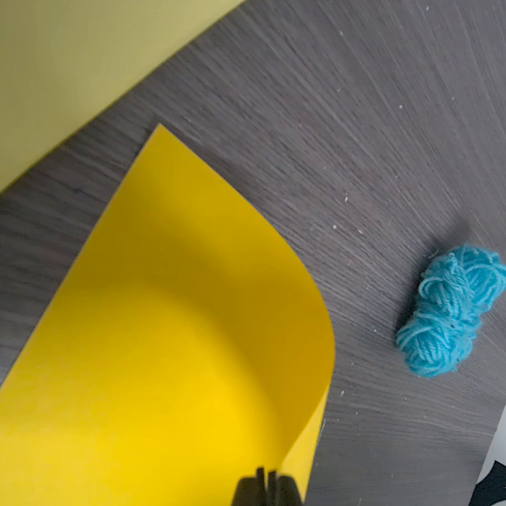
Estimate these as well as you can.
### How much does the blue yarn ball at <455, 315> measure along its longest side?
91 millimetres

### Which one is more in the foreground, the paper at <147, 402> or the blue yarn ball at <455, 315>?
the paper

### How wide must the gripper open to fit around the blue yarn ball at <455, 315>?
48 millimetres

